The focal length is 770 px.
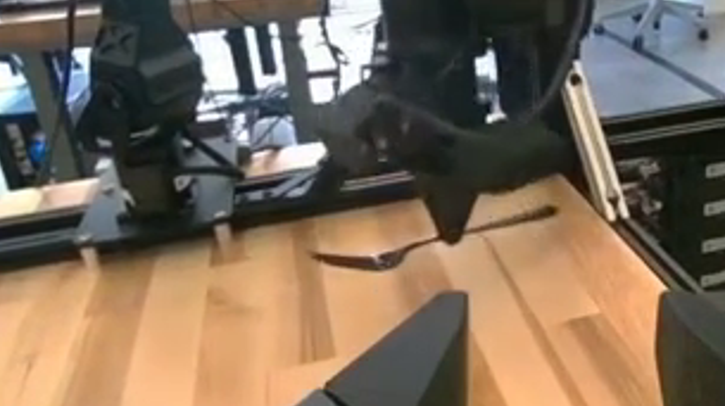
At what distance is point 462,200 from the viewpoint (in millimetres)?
494

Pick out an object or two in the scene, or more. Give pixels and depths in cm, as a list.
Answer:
- table [207,333]: 56.6 cm
- fork [410,248]: 63.3 cm

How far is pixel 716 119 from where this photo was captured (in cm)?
73.6

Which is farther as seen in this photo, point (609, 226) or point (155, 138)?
point (155, 138)

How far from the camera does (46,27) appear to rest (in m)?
1.909

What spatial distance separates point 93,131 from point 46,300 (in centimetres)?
13.7

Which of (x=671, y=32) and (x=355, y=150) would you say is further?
(x=671, y=32)

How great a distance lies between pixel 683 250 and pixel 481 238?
270mm

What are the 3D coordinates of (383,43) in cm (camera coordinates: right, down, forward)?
(1.5, -9.9, 48.5)

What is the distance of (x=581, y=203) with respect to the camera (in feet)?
2.179

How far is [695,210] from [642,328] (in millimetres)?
318

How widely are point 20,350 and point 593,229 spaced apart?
0.434 meters

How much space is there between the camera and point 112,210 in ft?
2.418

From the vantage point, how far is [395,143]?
0.475 m

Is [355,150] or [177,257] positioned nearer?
[355,150]

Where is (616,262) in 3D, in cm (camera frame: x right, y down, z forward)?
(19.3, 4.5, 56.2)

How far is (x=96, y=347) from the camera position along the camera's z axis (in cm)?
57.4

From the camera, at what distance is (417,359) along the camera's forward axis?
0.082 m
